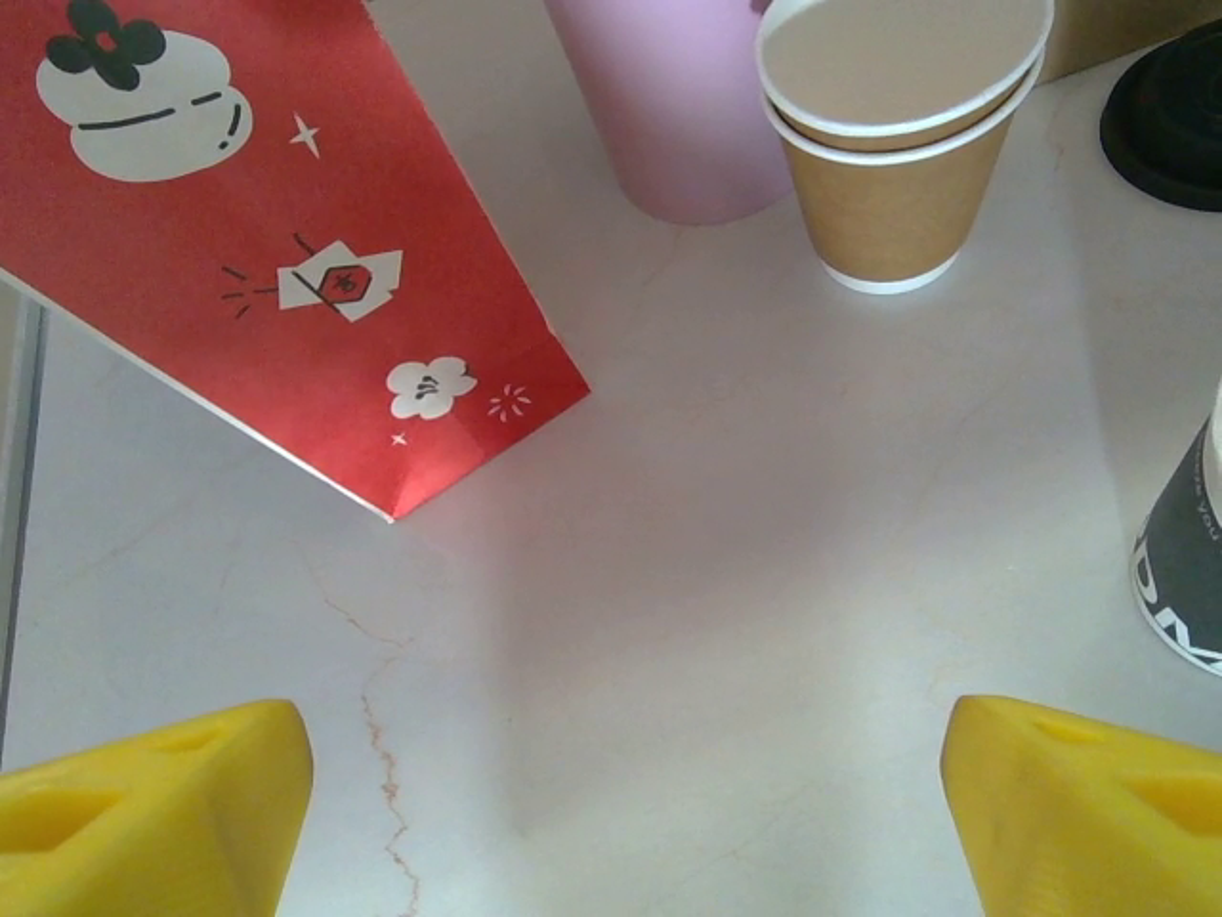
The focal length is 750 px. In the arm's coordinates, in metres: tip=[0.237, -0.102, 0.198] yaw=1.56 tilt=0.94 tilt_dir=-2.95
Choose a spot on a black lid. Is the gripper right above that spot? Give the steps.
Black lid: pixel (1159, 128)
Where the gripper would land: (769, 794)
Offset right in the image ≈ 0.175 m
Offset up in the image ≈ 0.233 m
Image right, in the arm's axes = (cos(yaw), sin(yaw)) = (cos(1.56), sin(1.56)) = (0.011, 1.000)
Image up, in the arm's axes = (-sin(yaw), cos(yaw)) = (-1.000, 0.011)
Move = offset right × image right + offset up × image up = 0.175 × (0.011, 1.000) + 0.233 × (-1.000, 0.011) = (-0.231, 0.178) m
Target = tip + move = (0.237, -0.102) + (-0.231, 0.178) = (0.006, 0.076) m
Length of the move = √((-0.231)² + 0.178²) = 0.292 m
Lined up (within 0.02 m)? 0.292 ≥ 0.02, so no
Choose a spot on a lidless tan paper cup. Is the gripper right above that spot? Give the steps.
Lidless tan paper cup: pixel (888, 218)
Where the gripper would land: (769, 794)
Offset right in the image ≈ 0.065 m
Offset up in the image ≈ 0.182 m
Image right, in the arm's axes = (cos(yaw), sin(yaw)) = (cos(1.56), sin(1.56)) = (0.011, 1.000)
Image up, in the arm's axes = (-sin(yaw), cos(yaw)) = (-1.000, 0.011)
Move = offset right × image right + offset up × image up = 0.065 × (0.011, 1.000) + 0.182 × (-1.000, 0.011) = (-0.181, 0.067) m
Target = tip + move = (0.237, -0.102) + (-0.181, 0.067) = (0.056, -0.035) m
Length of the move = √((-0.181)² + 0.067²) = 0.193 m
Lined up (within 0.02 m)? 0.193 ≥ 0.02, so no
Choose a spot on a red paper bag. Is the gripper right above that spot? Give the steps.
Red paper bag: pixel (235, 191)
Where the gripper would land: (769, 794)
Offset right in the image ≈ -0.105 m
Offset up in the image ≈ 0.136 m
Image right, in the arm's axes = (cos(yaw), sin(yaw)) = (cos(1.56), sin(1.56)) = (0.011, 1.000)
Image up, in the arm's axes = (-sin(yaw), cos(yaw)) = (-1.000, 0.011)
Move = offset right × image right + offset up × image up = -0.105 × (0.011, 1.000) + 0.136 × (-1.000, 0.011) = (-0.137, -0.104) m
Target = tip + move = (0.237, -0.102) + (-0.137, -0.104) = (0.100, -0.206) m
Length of the move = √((-0.137)² + (-0.104)²) = 0.172 m
Lined up (within 0.02 m)? 0.172 ≥ 0.02, so no
